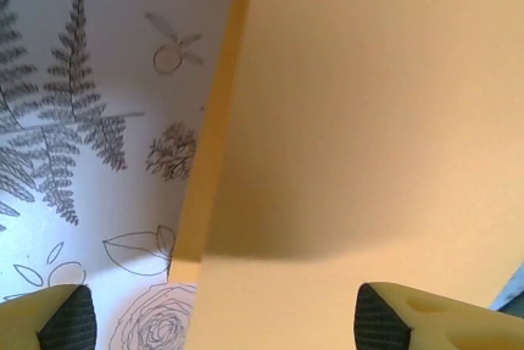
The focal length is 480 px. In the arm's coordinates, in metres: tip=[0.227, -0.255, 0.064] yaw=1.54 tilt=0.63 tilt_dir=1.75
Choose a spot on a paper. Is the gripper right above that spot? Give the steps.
Paper: pixel (414, 106)
Where the gripper would land: (205, 288)
Error right in the picture ≈ 0.040 m
Error up in the picture ≈ 0.036 m
Picture right, in the arm's axes = (cos(yaw), sin(yaw)) = (cos(1.54), sin(1.54)) = (0.031, 1.000)
Picture up, in the arm's axes = (-sin(yaw), cos(yaw)) = (-1.000, 0.031)
Move = error right * picture right + error up * picture up = 0.040 * (0.031, 1.000) + 0.036 * (-1.000, 0.031) = (-0.035, 0.041) m
New position = tip + move = (0.227, -0.255) + (-0.035, 0.041) = (0.192, -0.214) m
Length of the move = sqrt((-0.035)^2 + 0.041^2) = 0.054 m
Lined up (within 0.02 m)? 0.054 >= 0.02, so no
